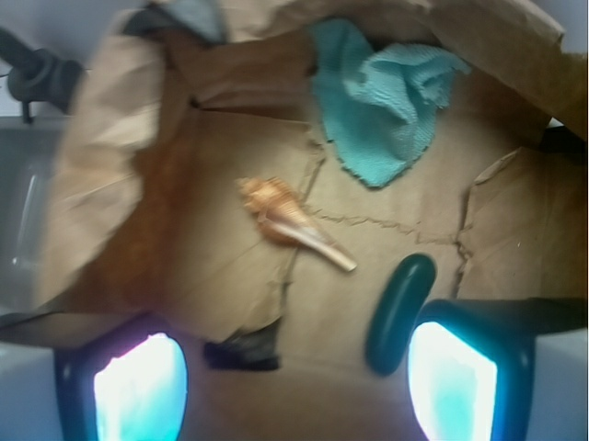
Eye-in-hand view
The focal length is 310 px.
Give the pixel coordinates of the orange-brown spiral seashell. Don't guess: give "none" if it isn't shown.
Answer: x=287, y=220
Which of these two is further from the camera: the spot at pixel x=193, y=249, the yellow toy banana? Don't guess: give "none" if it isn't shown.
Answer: none
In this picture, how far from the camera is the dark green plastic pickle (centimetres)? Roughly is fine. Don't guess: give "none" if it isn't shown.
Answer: about 17 centimetres
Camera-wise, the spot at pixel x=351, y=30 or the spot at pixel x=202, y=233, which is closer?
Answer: the spot at pixel x=351, y=30
